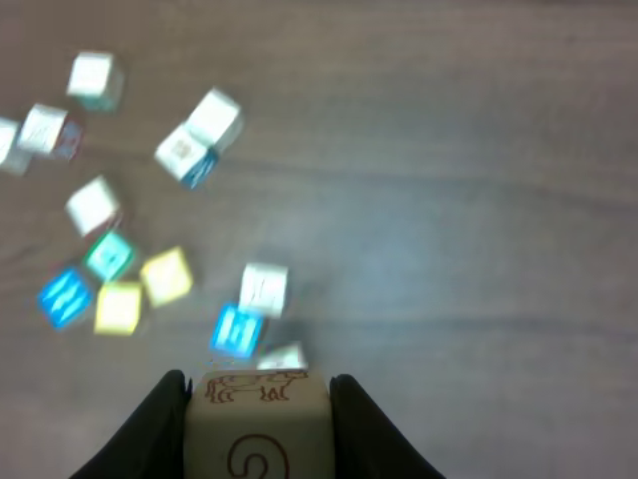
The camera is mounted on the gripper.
Prompt: Which sits in front relative to the camera, the spot at <515, 151> or the whitish cube @ <255, 425>?
Response: The whitish cube @ <255, 425>

Prompt: Find out if the spot at <335, 304> is farther than 70 cm from the camera
(yes/no)
Response: No

Prompt: The spot at <515, 151> from the whitish cube @ <255, 425>, distance? A rough figure will do.
Response: Roughly 33 cm

Prompt: For this image, determine the depth of the spot at <267, 60>. A rough figure will do.
Response: Roughly 36 cm

Prompt: What's the depth of the spot at <425, 458> in this frame? A rough figure will do.
Response: Roughly 31 cm

Prompt: In this picture, how far from the camera is the spot at <125, 85>? A rough figure will do.
Response: Roughly 35 cm

Prompt: How far from the spot at <452, 281> is the spot at <125, 85>? A rough figure will do.
Response: Roughly 31 cm

Prompt: How far is the spot at <452, 281> from me, looking through this camera? A rough figure will do.
Response: Roughly 33 cm

